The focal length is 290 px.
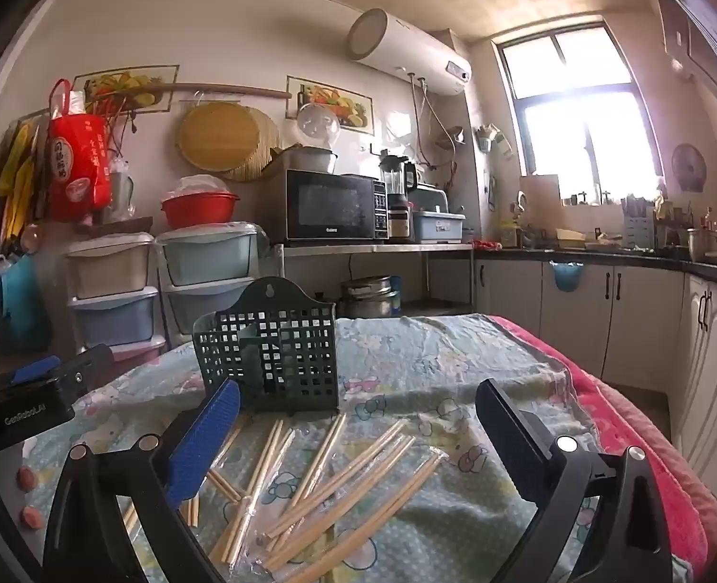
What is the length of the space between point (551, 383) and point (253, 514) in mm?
365

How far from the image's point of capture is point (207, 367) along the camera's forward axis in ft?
1.02

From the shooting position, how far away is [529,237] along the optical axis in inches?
63.54

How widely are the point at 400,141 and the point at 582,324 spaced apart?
1.53 m

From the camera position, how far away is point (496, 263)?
4.973 ft

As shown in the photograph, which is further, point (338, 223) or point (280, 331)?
point (338, 223)

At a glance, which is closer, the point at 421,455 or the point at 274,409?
the point at 421,455

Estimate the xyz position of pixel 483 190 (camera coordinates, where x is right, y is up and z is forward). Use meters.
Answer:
(0.882, 0.717, 1.848)

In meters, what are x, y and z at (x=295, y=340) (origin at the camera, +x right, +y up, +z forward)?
(-0.070, -0.053, 0.314)

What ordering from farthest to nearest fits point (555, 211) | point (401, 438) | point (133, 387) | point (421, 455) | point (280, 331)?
1. point (555, 211)
2. point (133, 387)
3. point (280, 331)
4. point (401, 438)
5. point (421, 455)

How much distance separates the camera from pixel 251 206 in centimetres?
120.6

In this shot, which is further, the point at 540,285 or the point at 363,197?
the point at 540,285

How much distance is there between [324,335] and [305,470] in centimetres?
14.5

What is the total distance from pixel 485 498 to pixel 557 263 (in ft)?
4.51

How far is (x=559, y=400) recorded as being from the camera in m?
0.28

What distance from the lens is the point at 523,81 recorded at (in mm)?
1643

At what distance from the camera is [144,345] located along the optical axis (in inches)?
28.32

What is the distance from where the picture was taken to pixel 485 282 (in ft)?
5.19

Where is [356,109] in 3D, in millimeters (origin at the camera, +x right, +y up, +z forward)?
(-9, 1090, 1513)

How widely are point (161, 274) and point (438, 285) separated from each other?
5.125 ft

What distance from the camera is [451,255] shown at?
5.733 feet

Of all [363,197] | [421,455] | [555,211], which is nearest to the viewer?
[421,455]

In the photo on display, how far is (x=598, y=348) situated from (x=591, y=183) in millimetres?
1145
